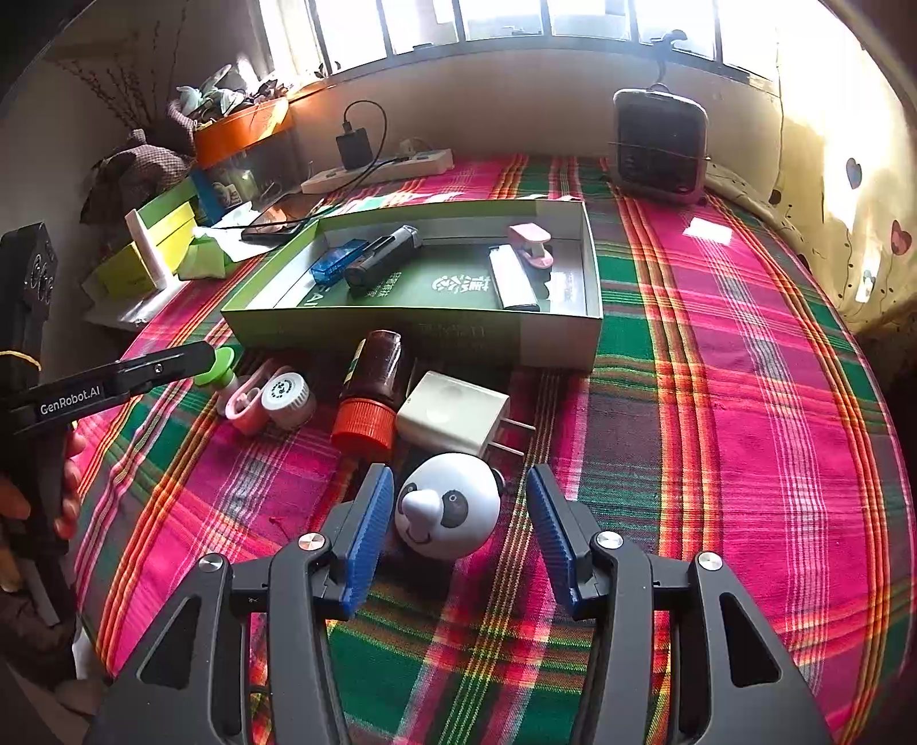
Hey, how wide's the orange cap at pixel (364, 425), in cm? approximately 2.6 cm
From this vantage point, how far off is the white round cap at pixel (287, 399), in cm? approximately 16.7 cm
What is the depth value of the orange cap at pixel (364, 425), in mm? approximately 139 mm
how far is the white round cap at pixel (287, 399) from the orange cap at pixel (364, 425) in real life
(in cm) approximately 5.7 cm
